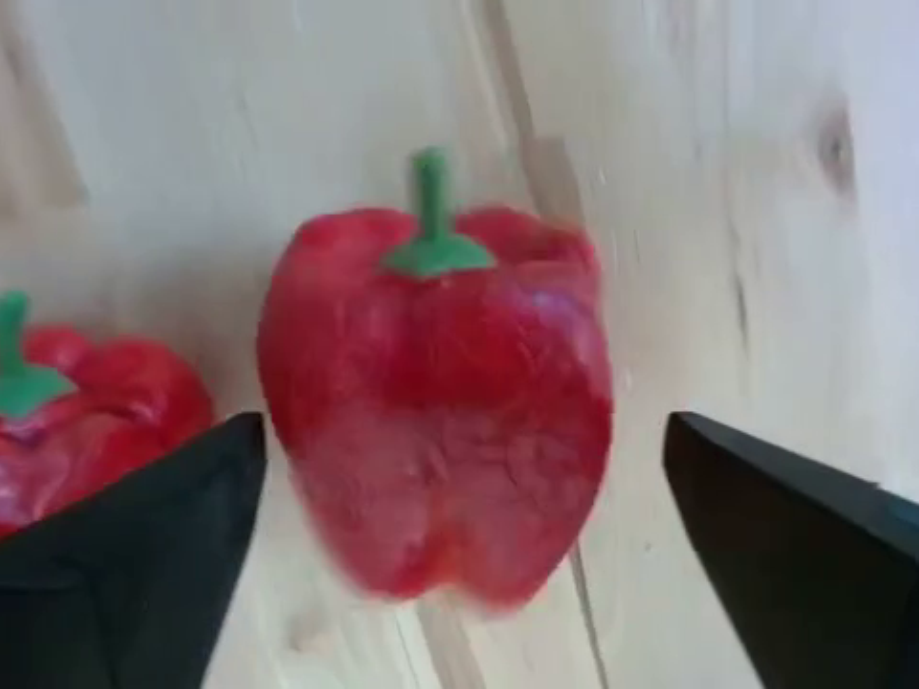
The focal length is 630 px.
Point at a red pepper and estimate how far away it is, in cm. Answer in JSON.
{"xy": [435, 347], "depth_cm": 9.0}
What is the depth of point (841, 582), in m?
0.069
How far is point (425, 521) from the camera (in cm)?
9.9
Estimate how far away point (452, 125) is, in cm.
14.4
